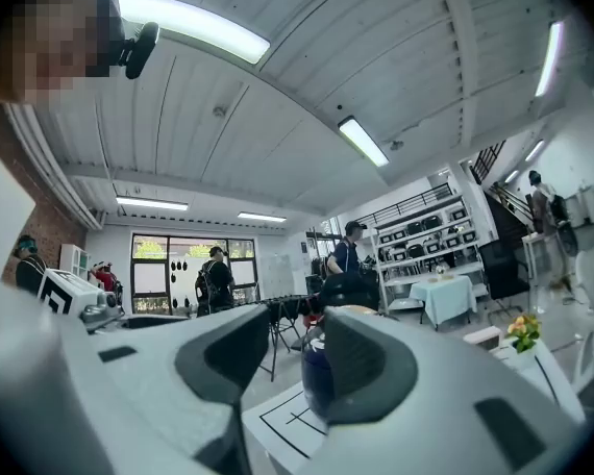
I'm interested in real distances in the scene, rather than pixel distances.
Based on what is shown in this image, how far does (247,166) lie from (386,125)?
2091 mm

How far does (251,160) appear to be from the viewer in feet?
6.88

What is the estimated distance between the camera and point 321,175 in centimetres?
273.4

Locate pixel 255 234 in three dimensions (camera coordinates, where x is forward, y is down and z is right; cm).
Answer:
(486.7, -7.9, -129.8)

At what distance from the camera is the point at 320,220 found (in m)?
4.53

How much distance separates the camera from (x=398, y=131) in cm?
182.3

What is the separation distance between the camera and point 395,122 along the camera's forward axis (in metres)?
1.66

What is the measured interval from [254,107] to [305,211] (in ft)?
8.96

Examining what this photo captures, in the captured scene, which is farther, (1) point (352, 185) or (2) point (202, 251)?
(2) point (202, 251)

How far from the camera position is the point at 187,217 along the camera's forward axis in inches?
131.93

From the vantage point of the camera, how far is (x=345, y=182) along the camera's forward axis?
10.136 feet

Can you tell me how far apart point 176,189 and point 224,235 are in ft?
7.89

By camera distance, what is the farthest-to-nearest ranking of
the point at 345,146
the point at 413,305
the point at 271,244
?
the point at 271,244, the point at 413,305, the point at 345,146

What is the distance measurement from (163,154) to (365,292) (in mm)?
2779

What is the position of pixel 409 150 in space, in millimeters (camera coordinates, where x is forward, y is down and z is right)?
(2232, -1534, 2001)

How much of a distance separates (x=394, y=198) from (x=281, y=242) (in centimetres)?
614.3

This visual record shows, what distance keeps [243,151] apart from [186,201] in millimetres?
1758

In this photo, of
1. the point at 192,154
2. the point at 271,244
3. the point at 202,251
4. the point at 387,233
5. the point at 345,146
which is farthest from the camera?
the point at 271,244

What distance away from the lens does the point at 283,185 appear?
2889mm

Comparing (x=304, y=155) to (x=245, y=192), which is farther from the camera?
(x=245, y=192)

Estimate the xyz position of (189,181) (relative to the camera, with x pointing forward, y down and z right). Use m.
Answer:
(2.157, -0.888, -1.736)

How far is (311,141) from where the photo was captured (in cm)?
191.2

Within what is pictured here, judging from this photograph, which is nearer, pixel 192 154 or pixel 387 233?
pixel 192 154
